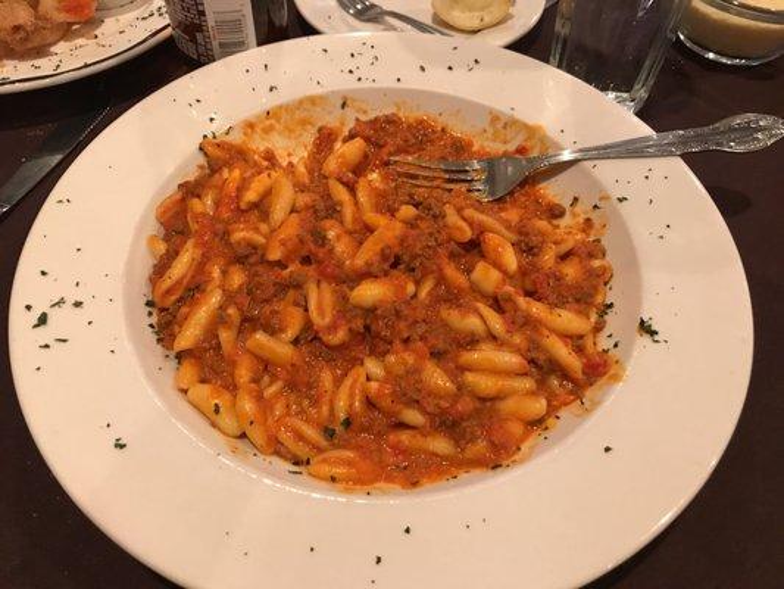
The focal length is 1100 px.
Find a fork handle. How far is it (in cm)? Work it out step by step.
Pixel: (415, 22)
Edges: (384, 11), (450, 36)
Apparent size = √((450 - 384)² + (36 - 11)²) = 71 px
True size ≈ 3.9 cm
Depth = focal length × true size / apparent size = 1100 × 3.9 / 71 = 60.4 cm
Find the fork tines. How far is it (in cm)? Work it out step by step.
Pixel: (442, 173)
Edges: (393, 167), (484, 178)
Apparent size = √((484 - 393)² + (178 - 167)²) = 92 px
True size ≈ 4.3 cm
Depth = focal length × true size / apparent size = 1100 × 4.3 / 92 = 51.4 cm
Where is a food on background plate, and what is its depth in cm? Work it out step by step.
Pixel: (374, 304)
Edges: (158, 264), (612, 361)
Apparent size = √((612 - 158)² + (361 - 264)²) = 464 px
True size ≈ 19.6 cm
Depth = focal length × true size / apparent size = 1100 × 19.6 / 464 = 46.5 cm
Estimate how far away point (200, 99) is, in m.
0.515
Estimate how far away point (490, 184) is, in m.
0.509
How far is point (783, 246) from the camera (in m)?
0.519
